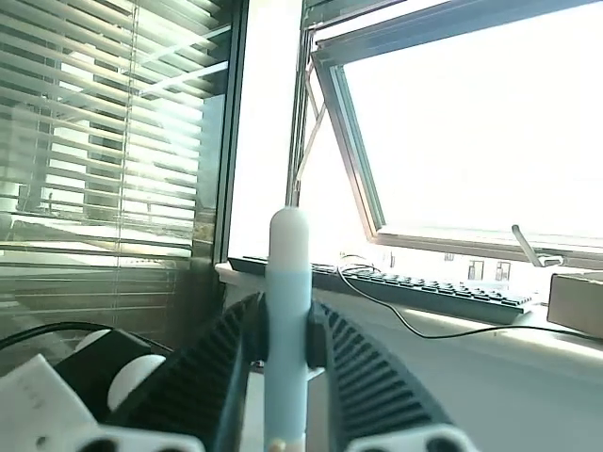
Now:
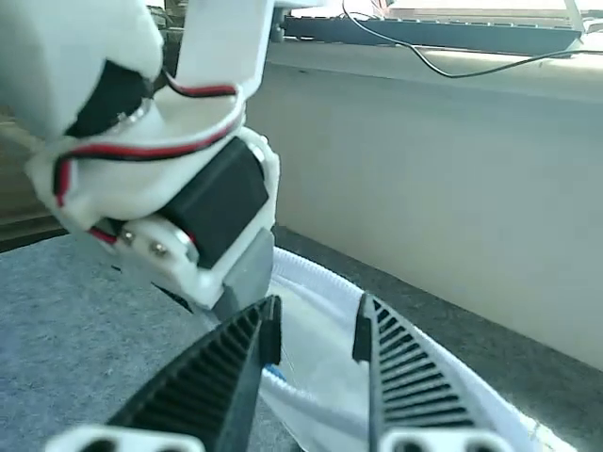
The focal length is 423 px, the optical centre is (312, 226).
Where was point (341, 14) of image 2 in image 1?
[335, 272]
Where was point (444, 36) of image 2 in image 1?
[417, 299]
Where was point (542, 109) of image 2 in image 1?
[504, 366]
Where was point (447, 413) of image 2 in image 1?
on the gripper
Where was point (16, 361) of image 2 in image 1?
out of view
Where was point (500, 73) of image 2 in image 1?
[464, 337]
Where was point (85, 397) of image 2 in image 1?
out of view
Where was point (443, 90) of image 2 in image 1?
[421, 338]
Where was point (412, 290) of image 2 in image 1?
out of view
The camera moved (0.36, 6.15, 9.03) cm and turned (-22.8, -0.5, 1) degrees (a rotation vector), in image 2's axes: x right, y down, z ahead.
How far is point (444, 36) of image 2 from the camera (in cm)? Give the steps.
Match in image 1: (417, 299)
Lens distortion: small
Corrected for the turn = (417, 299) rotated by (22.8, 0.5, -1) degrees = (422, 126)
Parallax in y = 126 − 36 = 90 px
Pixels from centre = 126 − 226 = -100 px
Depth = (focal length × move down − pixels from centre × move ahead) / parallax = (423 × 6.15 − (-100) × 9.03) / 90 = (2601.45 − (-903)) / 90 = 3504.45 / 90 = 38.9 cm
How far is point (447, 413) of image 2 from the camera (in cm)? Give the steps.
Match in image 1: it moves with the camera, so can't triangulate
Estimated depth ≈ 8.2 cm
